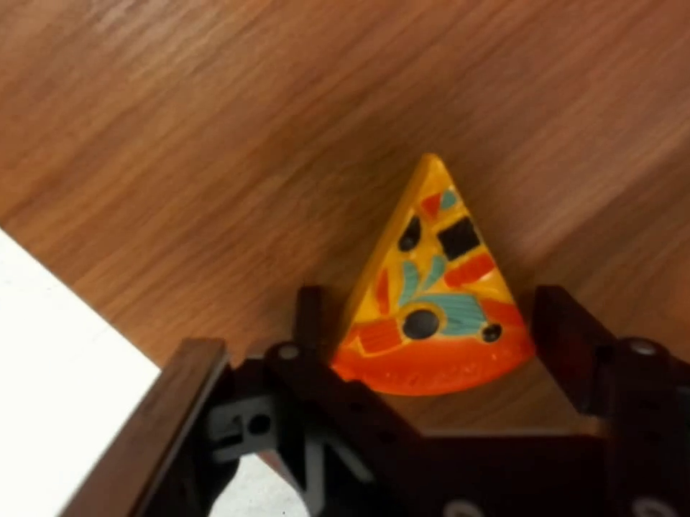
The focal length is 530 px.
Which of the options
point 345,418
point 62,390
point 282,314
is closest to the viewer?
point 345,418

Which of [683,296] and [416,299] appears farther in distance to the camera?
[683,296]

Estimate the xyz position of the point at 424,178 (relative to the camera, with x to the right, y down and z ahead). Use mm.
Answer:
(21, -21, 141)

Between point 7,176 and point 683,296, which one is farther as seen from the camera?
point 683,296

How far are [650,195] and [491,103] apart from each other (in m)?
0.06

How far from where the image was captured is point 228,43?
135mm

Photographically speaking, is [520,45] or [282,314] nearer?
[520,45]

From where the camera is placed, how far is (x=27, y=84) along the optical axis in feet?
0.44

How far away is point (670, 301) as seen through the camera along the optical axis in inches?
6.74

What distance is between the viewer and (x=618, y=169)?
155 millimetres

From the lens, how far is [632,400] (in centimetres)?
9.8

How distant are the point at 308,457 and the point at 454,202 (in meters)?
0.08

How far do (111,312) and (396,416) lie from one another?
0.339 feet

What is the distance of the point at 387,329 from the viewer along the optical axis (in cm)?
15.1

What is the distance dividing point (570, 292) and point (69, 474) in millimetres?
1091

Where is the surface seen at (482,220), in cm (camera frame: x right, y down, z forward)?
(4.1, -1.1, 15.7)

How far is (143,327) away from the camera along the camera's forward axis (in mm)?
161

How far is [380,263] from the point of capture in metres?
0.15

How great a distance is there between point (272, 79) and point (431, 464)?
10.3 centimetres

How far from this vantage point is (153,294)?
0.16 meters

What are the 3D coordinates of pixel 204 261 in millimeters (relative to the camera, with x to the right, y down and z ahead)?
(-41, 1, 155)

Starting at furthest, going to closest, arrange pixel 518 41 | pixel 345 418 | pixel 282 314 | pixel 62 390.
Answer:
pixel 62 390, pixel 282 314, pixel 518 41, pixel 345 418

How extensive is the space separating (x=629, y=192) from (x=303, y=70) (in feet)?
0.33
